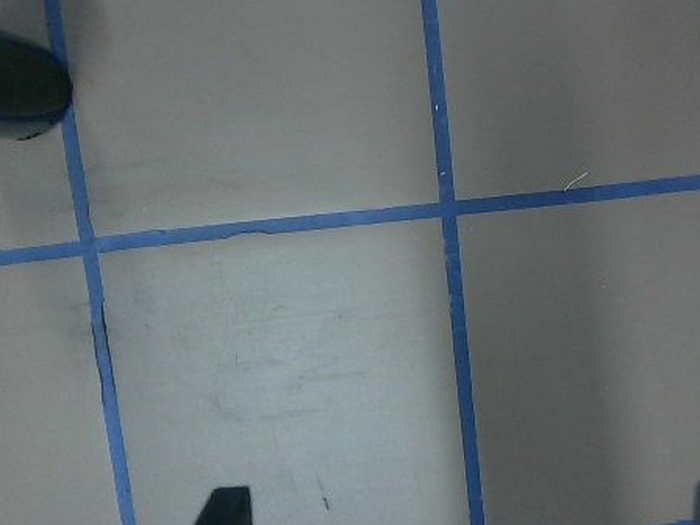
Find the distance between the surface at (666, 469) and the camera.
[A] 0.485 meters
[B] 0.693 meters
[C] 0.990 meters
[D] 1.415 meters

[A] 0.485 meters

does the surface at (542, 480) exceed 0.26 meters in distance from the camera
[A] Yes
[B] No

[A] Yes

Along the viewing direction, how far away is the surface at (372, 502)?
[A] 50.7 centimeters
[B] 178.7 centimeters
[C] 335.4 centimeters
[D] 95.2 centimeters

[A] 50.7 centimeters

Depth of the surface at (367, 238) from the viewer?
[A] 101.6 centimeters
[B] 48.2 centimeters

[B] 48.2 centimeters

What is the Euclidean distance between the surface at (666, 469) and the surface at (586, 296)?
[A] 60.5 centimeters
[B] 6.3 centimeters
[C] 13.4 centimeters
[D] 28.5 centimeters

[C] 13.4 centimeters

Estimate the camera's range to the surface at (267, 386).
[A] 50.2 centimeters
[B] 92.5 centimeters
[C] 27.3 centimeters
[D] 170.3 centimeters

[A] 50.2 centimeters

